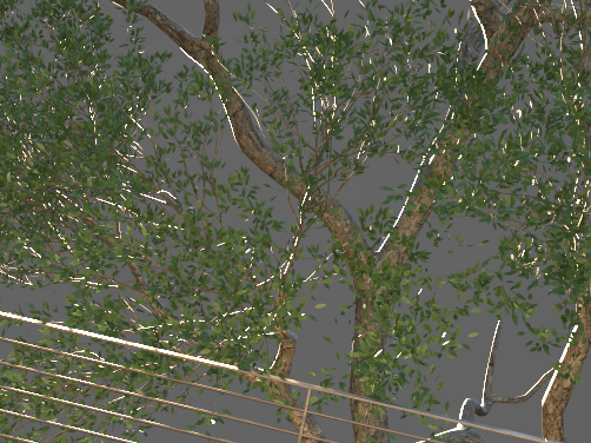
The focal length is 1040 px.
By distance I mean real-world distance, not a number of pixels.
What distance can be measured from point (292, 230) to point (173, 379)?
4.45 m

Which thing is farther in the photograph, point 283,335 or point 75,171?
point 283,335

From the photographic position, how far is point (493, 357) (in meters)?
14.9

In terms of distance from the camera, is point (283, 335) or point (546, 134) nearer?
point (546, 134)

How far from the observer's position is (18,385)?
23.4 ft

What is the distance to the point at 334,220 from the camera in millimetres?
11695

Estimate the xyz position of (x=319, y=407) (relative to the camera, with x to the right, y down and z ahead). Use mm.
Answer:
(151, 1148, 6587)

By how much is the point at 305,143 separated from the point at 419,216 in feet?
16.4

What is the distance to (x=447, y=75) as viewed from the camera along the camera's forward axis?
708cm

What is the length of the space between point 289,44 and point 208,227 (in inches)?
50.9

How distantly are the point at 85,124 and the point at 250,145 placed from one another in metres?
3.84

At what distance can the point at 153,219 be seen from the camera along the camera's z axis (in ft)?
25.7

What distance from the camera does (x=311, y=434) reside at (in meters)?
9.93

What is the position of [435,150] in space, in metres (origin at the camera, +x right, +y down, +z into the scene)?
(0.79, -0.40, 5.86)

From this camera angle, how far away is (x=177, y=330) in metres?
6.52

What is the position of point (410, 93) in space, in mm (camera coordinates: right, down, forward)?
(776, -864, 6974)

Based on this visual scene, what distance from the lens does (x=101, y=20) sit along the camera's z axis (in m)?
9.70

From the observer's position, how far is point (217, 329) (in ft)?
20.6

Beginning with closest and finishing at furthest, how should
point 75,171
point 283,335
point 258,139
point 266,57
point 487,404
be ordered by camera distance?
1. point 266,57
2. point 75,171
3. point 283,335
4. point 258,139
5. point 487,404

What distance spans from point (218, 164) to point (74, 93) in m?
1.21

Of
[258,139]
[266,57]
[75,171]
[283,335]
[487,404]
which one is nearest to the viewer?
[266,57]

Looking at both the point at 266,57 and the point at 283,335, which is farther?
the point at 283,335

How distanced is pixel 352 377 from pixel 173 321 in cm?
632
